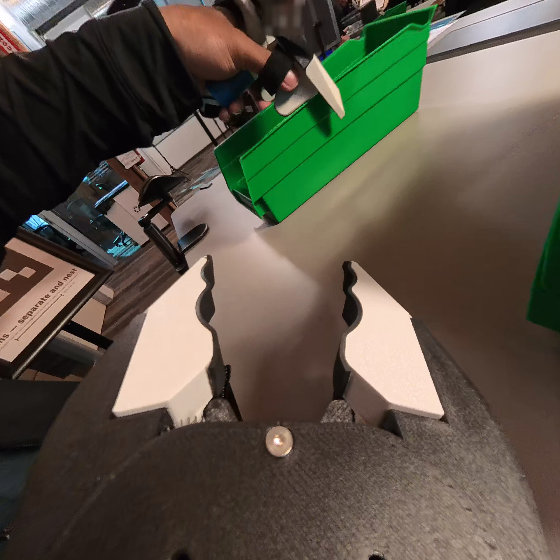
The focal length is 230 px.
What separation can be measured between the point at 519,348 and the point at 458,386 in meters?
0.10

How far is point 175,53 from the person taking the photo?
21.2cm

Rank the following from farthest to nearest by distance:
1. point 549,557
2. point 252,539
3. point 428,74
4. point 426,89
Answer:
1. point 428,74
2. point 426,89
3. point 549,557
4. point 252,539

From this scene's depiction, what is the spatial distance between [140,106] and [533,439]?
374 millimetres

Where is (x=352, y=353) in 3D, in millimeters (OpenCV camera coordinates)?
(23, 24, 75)

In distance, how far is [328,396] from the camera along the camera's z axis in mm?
156

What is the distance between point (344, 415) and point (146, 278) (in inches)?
124.17

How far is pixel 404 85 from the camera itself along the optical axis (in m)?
0.30

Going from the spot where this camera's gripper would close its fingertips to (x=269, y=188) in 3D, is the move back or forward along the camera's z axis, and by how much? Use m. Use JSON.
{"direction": "forward", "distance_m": 0.135}

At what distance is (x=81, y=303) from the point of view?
19.05 inches

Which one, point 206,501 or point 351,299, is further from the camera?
point 351,299

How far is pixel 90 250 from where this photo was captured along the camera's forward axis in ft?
11.43

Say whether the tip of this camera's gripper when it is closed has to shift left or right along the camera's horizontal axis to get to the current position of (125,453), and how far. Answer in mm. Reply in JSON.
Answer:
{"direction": "left", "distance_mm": 32}

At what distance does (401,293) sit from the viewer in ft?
0.58

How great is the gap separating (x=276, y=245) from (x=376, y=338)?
0.758 ft

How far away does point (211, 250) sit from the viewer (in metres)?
0.38

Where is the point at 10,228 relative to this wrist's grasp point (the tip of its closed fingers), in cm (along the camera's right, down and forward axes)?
(-30.9, -4.5, 11.7)

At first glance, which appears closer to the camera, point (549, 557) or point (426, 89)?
point (549, 557)

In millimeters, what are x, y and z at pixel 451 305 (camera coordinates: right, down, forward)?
(113, 17, 155)

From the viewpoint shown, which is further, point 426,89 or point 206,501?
point 426,89

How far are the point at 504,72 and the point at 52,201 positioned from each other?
57.3 centimetres

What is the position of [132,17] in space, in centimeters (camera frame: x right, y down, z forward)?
(-12.8, -22.7, 20.4)

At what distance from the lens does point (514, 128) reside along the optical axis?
22.7cm

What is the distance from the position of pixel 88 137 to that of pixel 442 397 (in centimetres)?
34.8

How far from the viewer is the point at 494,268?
156 mm

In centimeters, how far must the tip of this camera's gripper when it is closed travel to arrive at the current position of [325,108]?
21.7

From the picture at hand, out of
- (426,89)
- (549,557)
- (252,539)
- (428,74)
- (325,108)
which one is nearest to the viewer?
(252,539)
